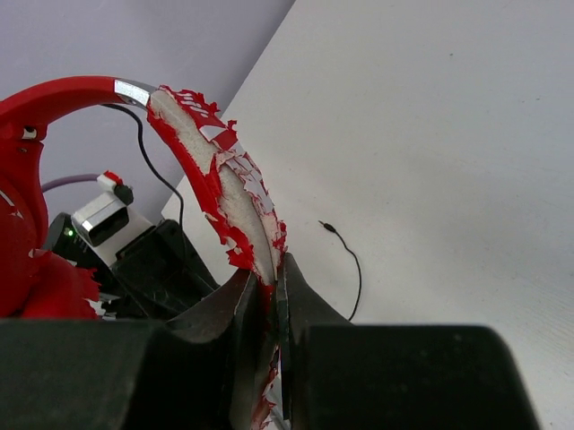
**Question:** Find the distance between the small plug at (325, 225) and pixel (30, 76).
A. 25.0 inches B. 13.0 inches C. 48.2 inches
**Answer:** A. 25.0 inches

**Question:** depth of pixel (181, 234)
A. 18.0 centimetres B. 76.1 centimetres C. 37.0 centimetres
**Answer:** C. 37.0 centimetres

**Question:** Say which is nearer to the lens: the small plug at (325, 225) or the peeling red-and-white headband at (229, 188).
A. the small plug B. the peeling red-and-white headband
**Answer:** B. the peeling red-and-white headband

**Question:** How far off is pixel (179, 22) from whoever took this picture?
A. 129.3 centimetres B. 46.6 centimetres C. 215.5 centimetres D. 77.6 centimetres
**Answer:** D. 77.6 centimetres

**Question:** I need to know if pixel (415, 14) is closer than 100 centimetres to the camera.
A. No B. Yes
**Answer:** B. Yes

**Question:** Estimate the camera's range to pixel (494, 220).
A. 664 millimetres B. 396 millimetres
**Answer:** B. 396 millimetres

